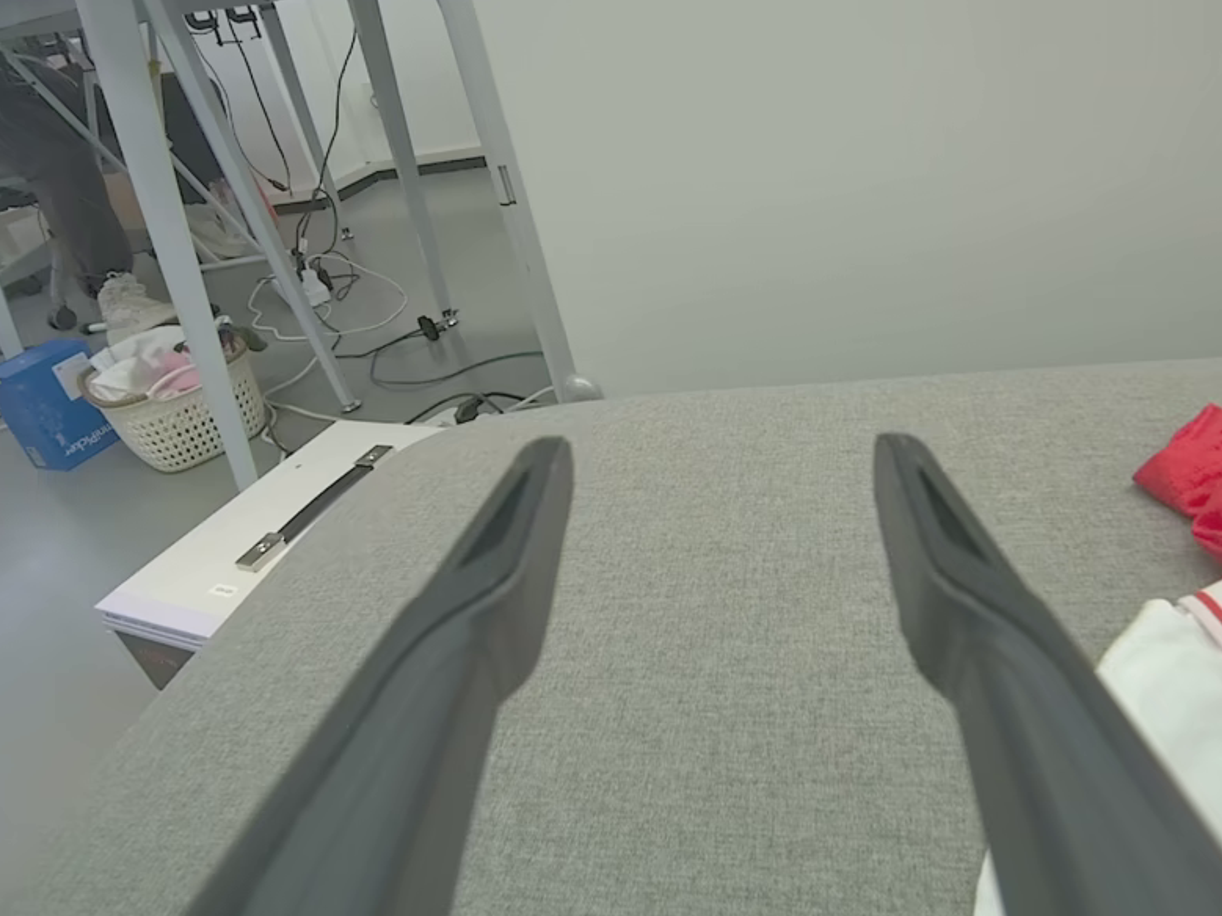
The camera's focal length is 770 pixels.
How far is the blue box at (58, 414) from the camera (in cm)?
132.4
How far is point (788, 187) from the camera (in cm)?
61.2
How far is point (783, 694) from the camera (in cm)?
25.3
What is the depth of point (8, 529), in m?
1.214
